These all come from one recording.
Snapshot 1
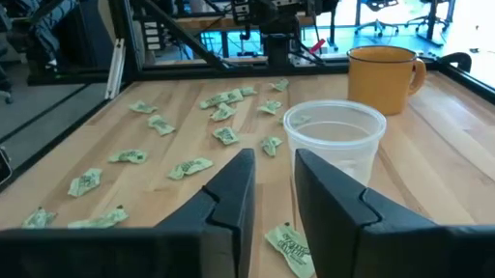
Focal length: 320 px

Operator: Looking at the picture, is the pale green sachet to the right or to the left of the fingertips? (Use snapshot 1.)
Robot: left
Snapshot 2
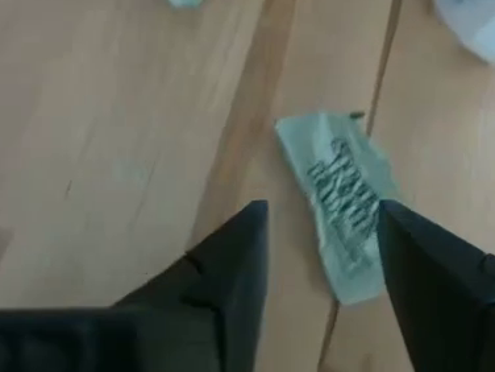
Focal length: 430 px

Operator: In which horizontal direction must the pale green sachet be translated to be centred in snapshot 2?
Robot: left
